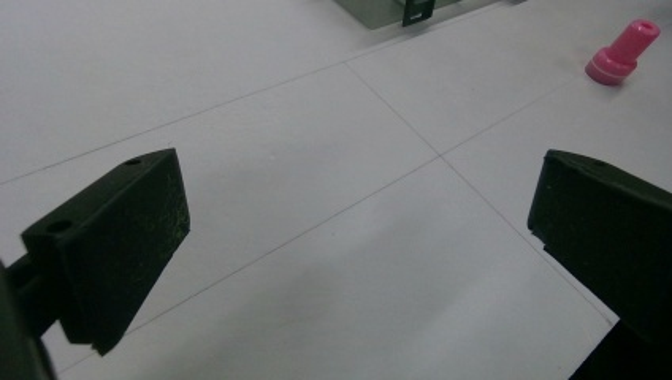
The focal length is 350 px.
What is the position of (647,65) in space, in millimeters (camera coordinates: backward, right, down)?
(-265, 241, -97)

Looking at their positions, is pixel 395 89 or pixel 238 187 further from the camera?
pixel 395 89

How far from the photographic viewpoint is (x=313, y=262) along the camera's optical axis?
0.493ft

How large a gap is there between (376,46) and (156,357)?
22.1 centimetres

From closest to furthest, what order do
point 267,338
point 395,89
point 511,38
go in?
1. point 267,338
2. point 395,89
3. point 511,38

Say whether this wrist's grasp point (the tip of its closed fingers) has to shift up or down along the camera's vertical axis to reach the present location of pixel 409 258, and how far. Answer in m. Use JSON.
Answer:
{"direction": "down", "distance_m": 0.036}

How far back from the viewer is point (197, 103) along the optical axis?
0.195 m

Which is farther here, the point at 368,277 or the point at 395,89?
the point at 395,89

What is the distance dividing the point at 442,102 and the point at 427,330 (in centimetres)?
14.0

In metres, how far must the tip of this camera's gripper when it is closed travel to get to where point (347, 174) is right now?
0.071

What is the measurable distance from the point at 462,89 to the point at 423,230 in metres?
0.113

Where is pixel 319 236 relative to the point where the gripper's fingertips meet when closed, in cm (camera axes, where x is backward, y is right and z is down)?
(-5.0, -1.2, 2.6)

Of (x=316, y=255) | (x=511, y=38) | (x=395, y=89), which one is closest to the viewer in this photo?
(x=316, y=255)

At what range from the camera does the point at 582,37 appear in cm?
27.9

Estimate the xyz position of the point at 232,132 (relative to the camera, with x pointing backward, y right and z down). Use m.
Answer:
(-0.186, -0.056, -0.031)

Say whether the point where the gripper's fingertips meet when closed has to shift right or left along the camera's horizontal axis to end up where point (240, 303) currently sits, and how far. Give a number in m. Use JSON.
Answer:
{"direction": "left", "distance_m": 0.043}

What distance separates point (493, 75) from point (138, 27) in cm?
24.3

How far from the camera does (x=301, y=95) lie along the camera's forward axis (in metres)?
0.207

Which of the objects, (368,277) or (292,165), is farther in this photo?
(292,165)

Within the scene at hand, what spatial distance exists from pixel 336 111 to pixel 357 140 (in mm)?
24

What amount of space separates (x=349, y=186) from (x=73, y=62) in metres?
0.180

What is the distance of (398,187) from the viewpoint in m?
0.177

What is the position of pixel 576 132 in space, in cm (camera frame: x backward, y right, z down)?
(-21.5, 15.1, -3.7)

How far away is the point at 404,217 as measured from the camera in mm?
168

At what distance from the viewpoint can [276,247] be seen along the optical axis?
0.152m

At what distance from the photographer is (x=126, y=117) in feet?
0.601

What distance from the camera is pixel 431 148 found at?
0.195 m
